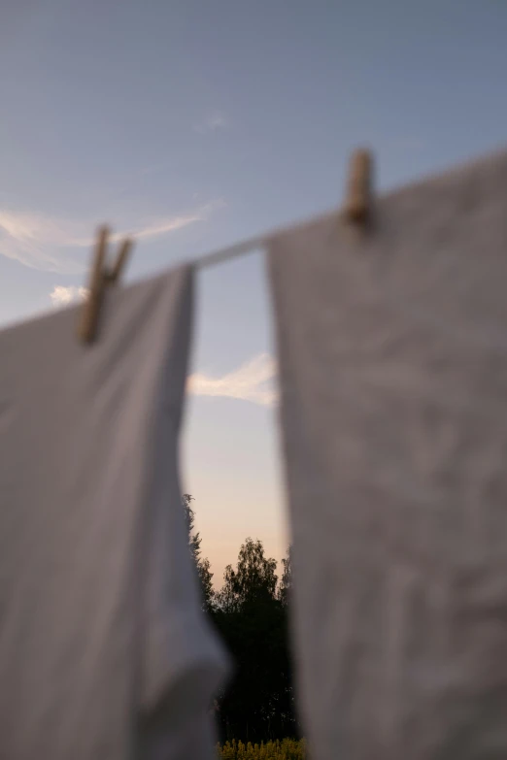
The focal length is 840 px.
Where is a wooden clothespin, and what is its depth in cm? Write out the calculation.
Position in the image: (100, 284)
Endpoints: (83, 342), (108, 229)
Apparent size = √((108 - 83)² + (342 - 229)²) = 116 px
True size ≈ 7.3 cm
Depth = focal length × true size / apparent size = 840 × 7.3 / 116 = 52.9 cm
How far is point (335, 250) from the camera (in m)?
0.436
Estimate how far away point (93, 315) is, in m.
0.518
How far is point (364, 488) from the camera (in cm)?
39.3
